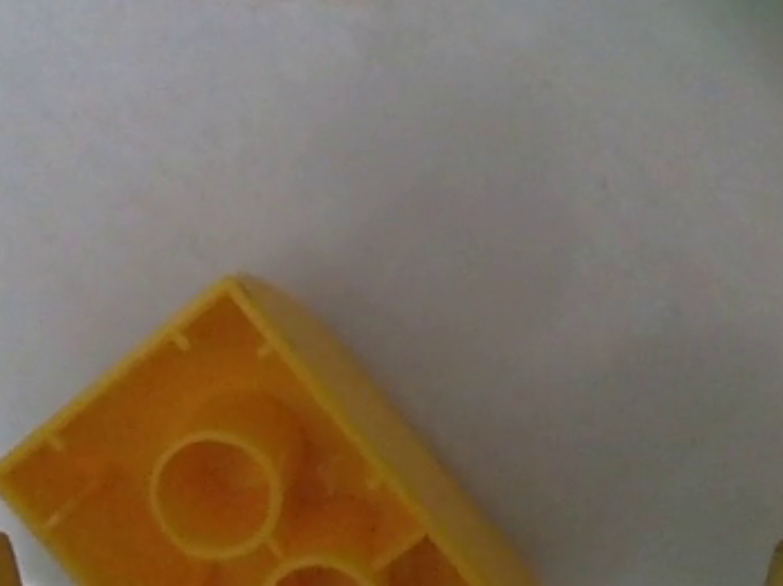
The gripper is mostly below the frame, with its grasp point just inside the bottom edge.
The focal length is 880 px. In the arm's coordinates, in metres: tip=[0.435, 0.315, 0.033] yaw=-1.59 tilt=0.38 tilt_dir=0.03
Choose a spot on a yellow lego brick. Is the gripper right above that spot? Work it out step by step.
Yellow lego brick: pixel (243, 504)
Where the gripper would land: (394, 578)
Error right in the picture ≈ -0.015 m
Error up in the picture ≈ 0.010 m
Picture right, in the arm's axes = (cos(yaw), sin(yaw)) = (cos(-1.59), sin(-1.59)) = (-0.019, -1.000)
Picture up, in the arm's axes = (-sin(yaw), cos(yaw)) = (1.000, -0.019)
Move = error right * picture right + error up * picture up = -0.015 * (-0.019, -1.000) + 0.010 * (1.000, -0.019) = (0.010, 0.015) m
New position = tip + move = (0.435, 0.315) + (0.010, 0.015) = (0.445, 0.330) m
Length of the move = sqrt(0.010^2 + 0.015^2) = 0.018 m
Lined up (within 0.02 m)? 0.018 < 0.02, so yes
